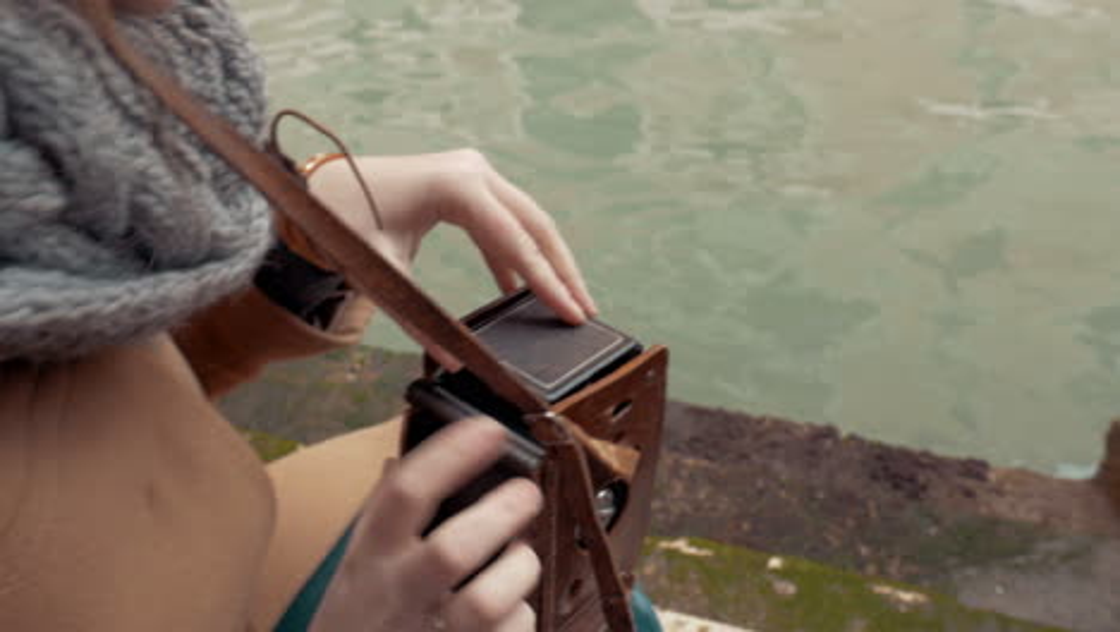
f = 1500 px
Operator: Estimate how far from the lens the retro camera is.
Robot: ~26.1 in
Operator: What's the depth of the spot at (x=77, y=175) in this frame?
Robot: ~23.1 in
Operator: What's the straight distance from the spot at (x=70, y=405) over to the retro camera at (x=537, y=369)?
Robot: ~7.8 in
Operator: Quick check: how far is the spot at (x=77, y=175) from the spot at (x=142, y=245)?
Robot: ~1.7 in
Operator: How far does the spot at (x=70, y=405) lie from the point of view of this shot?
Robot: ~24.5 in
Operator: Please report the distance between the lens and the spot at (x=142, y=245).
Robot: ~24.4 in
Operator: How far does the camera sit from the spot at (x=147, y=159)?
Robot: ~23.9 in
